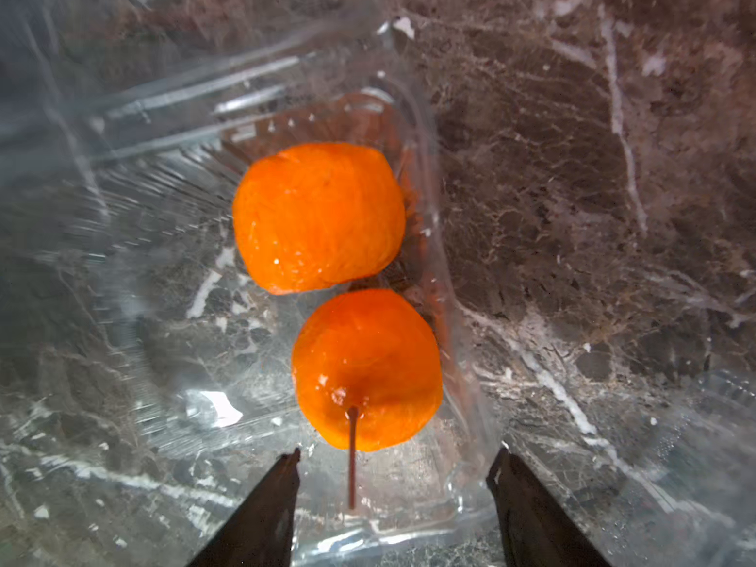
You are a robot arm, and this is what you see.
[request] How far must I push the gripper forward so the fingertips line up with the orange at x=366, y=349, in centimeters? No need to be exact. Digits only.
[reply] 3
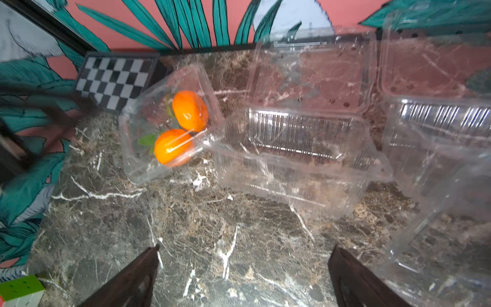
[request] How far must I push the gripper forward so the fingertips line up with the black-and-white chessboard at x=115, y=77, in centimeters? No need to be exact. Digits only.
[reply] 34
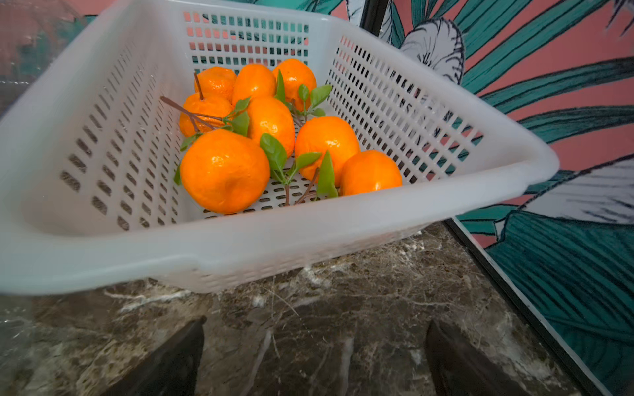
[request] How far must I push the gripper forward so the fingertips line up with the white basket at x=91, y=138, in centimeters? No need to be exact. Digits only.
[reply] 4
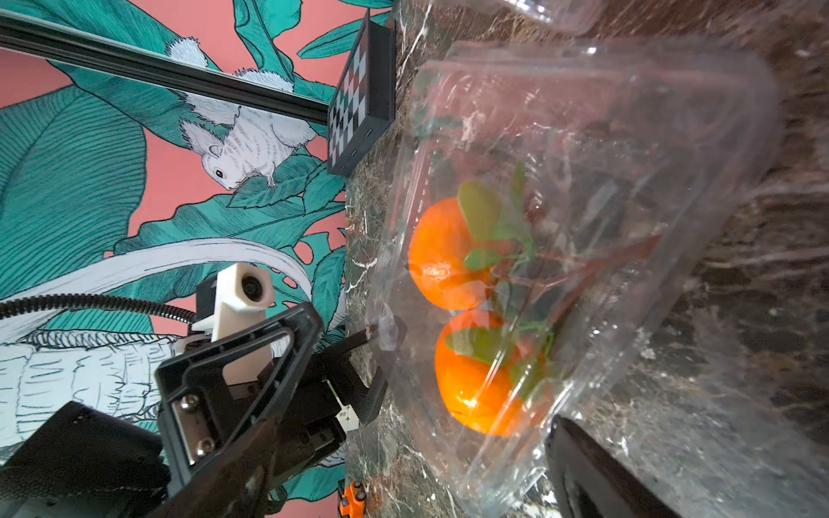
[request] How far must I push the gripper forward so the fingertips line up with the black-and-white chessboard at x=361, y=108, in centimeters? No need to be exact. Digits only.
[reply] 37
